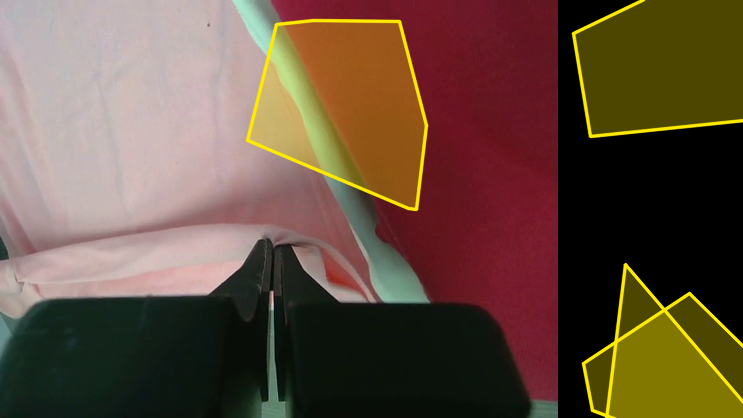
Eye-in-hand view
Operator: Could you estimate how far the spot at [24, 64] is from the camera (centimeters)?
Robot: 33.9 cm
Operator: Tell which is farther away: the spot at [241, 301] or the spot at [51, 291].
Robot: The spot at [51, 291]
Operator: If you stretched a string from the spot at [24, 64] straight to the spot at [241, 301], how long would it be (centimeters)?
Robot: 39.4 cm
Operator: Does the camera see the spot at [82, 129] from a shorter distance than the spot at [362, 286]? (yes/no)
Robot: No
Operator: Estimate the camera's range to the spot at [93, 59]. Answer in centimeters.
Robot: 28.1 cm
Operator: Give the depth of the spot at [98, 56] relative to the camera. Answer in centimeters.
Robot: 27.7 cm
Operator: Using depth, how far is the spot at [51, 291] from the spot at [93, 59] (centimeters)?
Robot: 27.1 cm
